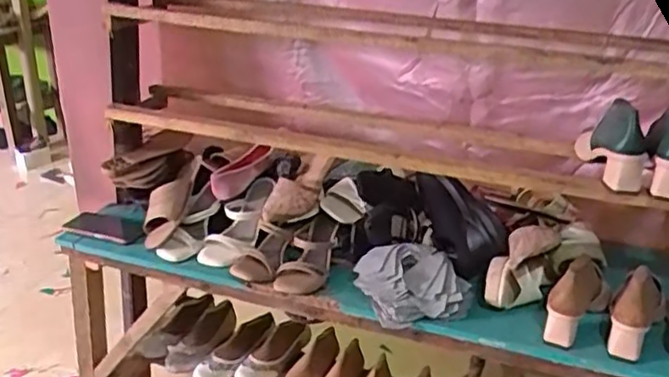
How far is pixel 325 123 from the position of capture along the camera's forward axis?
1.501 metres

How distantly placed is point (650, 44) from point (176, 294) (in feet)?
3.389

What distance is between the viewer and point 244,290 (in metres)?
1.259

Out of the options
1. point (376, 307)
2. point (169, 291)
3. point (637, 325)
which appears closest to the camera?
point (637, 325)

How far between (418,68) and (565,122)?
0.335 metres

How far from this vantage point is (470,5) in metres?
1.348

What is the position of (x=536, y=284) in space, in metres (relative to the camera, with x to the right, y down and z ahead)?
(0.358, 0.171, 1.174)

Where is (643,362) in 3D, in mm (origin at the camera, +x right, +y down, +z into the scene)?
(499, 281, 1070)

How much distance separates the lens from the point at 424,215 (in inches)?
51.90

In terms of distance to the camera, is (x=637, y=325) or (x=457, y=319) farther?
(x=457, y=319)

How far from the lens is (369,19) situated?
4.199 feet

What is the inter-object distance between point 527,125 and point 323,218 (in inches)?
19.07

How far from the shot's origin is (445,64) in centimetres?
135.9

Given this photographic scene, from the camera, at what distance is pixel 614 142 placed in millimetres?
1075

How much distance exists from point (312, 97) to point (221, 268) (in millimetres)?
453

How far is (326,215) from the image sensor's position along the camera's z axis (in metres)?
1.345

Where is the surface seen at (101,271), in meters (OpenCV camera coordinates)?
(-0.488, 0.173, 1.387)

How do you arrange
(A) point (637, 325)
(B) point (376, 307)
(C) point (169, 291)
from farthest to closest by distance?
(C) point (169, 291) → (B) point (376, 307) → (A) point (637, 325)

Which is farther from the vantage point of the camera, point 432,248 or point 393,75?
point 393,75

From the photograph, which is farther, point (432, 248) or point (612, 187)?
point (432, 248)

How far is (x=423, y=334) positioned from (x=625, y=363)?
0.326 m

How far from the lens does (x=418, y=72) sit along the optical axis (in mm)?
1409

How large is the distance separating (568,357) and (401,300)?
0.290m
